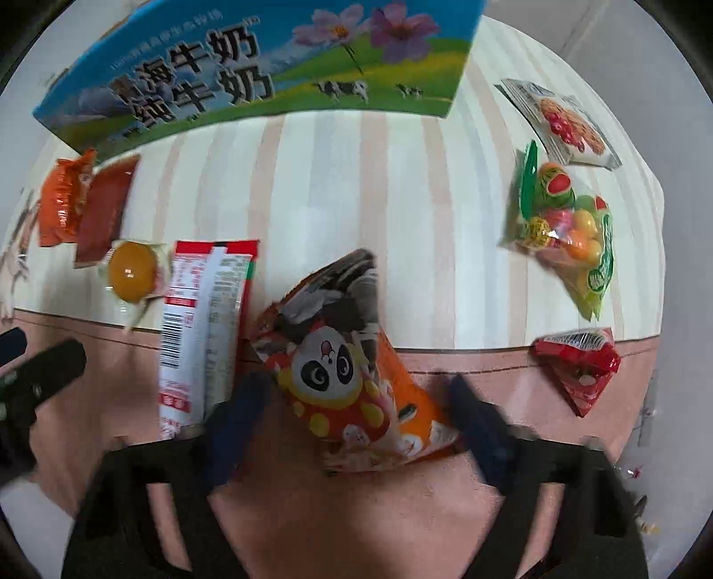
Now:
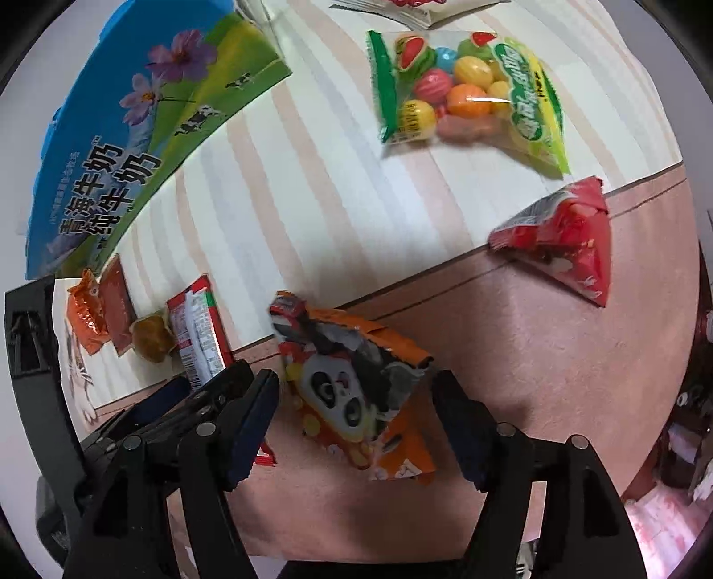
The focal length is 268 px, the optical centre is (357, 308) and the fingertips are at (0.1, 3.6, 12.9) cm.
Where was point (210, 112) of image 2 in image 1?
[360, 92]
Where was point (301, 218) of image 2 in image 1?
[408, 257]
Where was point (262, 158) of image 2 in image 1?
[393, 176]
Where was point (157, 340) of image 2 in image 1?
[141, 276]
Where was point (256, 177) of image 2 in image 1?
[375, 190]
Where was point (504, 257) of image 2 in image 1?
[539, 360]
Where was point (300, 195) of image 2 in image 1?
[421, 235]
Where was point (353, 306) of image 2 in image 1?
[410, 353]
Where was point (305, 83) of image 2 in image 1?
[458, 135]
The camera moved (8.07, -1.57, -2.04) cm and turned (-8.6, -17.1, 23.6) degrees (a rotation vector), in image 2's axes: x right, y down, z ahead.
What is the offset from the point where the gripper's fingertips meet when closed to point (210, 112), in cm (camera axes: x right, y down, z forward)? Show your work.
Same point in image 1: (360, 92)
Lens distortion: too large to triangulate
Depth ~ 12.3 cm
Right of the camera ~ -9.8 cm
Down from the camera ~ -13.1 cm
Offset = (right, down, depth) - fingertips = (-9.8, -13.1, 12.3) - (0.1, 3.6, 12.9) = (-9.9, -16.7, -0.6) cm
If I closed now, would that point be between the fingertips? no
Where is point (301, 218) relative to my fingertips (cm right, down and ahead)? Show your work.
Same point in image 1: (408, 257)
Lens distortion: small
Without the rotation = (408, 257) rotated by (8.6, 17.1, -23.6) degrees = (462, 171)
Shift in x = 462 - 301 = 161 px
Pixels from centre = 462 - 357 = 105 px
Depth = (focal length * move right - pixels from centre * move ahead) / shift = (268 * 8.07 - 105 * (-2.04)) / 161 = (2162.76 - (-214.2)) / 161 = 2376.96 / 161 = 14.8 cm
Right of the camera ~ -3.2 cm
Down from the camera ~ -5.2 cm
Offset = (right, down, depth) - fingertips = (-3.2, -5.2, 14.8) - (0.1, 3.6, 12.9) = (-3.3, -8.8, 1.9) cm
If I closed now, would that point be between the fingertips? no
